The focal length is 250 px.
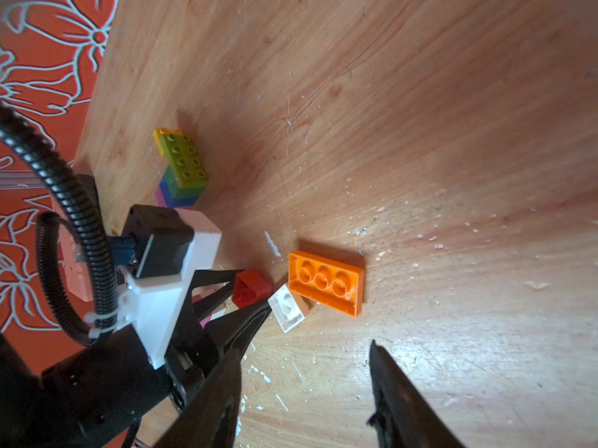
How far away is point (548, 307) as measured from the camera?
0.12 m

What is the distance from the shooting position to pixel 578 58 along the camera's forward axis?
103mm

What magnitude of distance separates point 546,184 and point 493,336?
80mm

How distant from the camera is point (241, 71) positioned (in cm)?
23.6

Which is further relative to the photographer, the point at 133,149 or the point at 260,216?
the point at 133,149

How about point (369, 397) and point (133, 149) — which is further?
point (133, 149)

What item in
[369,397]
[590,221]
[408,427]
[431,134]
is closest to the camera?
[408,427]

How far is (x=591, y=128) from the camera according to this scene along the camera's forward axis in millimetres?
103

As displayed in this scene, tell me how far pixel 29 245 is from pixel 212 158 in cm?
76.6

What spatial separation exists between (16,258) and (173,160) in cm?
73.3

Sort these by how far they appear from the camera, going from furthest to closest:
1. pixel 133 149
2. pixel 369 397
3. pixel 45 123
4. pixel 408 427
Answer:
1. pixel 45 123
2. pixel 133 149
3. pixel 369 397
4. pixel 408 427

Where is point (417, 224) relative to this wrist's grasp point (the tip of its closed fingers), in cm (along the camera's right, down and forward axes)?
(7.1, -4.8, 5.9)

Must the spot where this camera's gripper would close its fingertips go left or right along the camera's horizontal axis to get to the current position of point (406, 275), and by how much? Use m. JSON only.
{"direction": "right", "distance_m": 0.068}

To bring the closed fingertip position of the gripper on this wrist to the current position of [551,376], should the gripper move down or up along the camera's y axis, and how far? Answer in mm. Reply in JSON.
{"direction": "down", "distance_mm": 23}

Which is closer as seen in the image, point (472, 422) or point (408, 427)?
point (408, 427)

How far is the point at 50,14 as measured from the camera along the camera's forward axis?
1.330ft

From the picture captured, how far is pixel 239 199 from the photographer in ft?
0.87

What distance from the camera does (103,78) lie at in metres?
0.47

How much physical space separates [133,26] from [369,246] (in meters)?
0.45

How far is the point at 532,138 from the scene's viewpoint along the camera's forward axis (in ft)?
0.38

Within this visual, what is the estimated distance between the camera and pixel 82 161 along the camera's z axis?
25.24 inches

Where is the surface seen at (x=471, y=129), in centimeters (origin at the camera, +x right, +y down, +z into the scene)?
(9.2, -4.7, 13.0)

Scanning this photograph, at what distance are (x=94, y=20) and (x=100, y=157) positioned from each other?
9.34 inches

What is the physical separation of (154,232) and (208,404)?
0.353ft

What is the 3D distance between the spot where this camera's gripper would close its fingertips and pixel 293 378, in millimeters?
181

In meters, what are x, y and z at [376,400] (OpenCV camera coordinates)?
(0.029, 0.061, 0.094)

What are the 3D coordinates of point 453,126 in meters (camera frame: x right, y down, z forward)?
(0.086, -0.050, 0.135)
